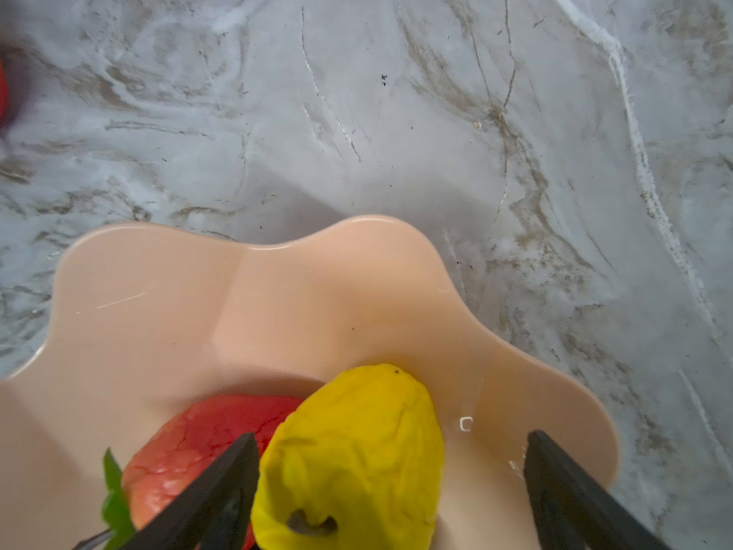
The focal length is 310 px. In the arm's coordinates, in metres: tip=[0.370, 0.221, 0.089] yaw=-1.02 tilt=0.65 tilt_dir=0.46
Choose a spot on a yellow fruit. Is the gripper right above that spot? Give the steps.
Yellow fruit: pixel (352, 457)
Where the gripper would land: (389, 446)
Gap right in the picture ≈ -0.010 m
Gap up in the picture ≈ -0.002 m
Picture right, in the arm's axes = (cos(yaw), sin(yaw)) = (cos(-1.02), sin(-1.02)) = (0.523, -0.852)
Picture up, in the arm's axes = (-sin(yaw), cos(yaw)) = (0.852, 0.523)
Move = gap right · picture right + gap up · picture up = -0.010 · (0.523, -0.852) + (-0.002) · (0.852, 0.523) = (-0.007, 0.007) m
Target = tip + move = (0.370, 0.221) + (-0.007, 0.007) = (0.363, 0.228) m
Distance to move = √((-0.007)² + 0.007²) = 0.010 m
Lined up (within 0.02 m)? 0.010 < 0.02, so yes
